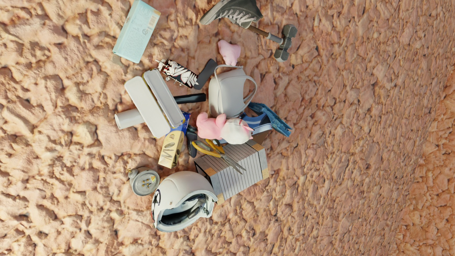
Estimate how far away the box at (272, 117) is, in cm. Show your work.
Opposite edges: (251, 102), (289, 135)
Actual span across the line of sight ≈ 21.8 cm
Apparent span = √((289 - 251)² + (135 - 102)²) = 50 px
Focal length ≈ 330 px
Depth = focal length · actual span / apparent span = 330 · 21.8 / 50 = 143.9 cm
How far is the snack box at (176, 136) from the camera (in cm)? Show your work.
Opposite edges: (181, 111), (166, 167)
Actual span across the line of sight ≈ 20.8 cm
Apparent span = √((181 - 166)² + (167 - 111)²) = 58 px
Depth = focal length · actual span / apparent span = 330 · 20.8 / 58 = 118.3 cm
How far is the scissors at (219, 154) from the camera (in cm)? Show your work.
Opposite edges: (192, 141), (246, 170)
Actual span across the line of sight ≈ 22.3 cm
Apparent span = √((246 - 192)² + (170 - 141)²) = 61 px
Depth = focal length · actual span / apparent span = 330 · 22.3 / 61 = 120.6 cm
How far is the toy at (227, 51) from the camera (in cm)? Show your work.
Opposite edges: (226, 41), (226, 64)
Actual span across the line of sight ≈ 8.6 cm
Apparent span = 64 - 41 = 23 px
Depth = focal length · actual span / apparent span = 330 · 8.6 / 23 = 123.4 cm
